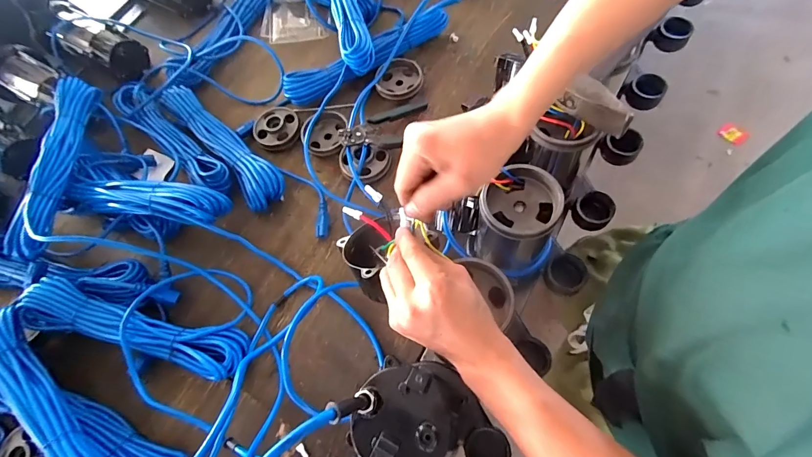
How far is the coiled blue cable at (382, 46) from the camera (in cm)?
75.0
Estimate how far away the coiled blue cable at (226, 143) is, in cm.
71.1
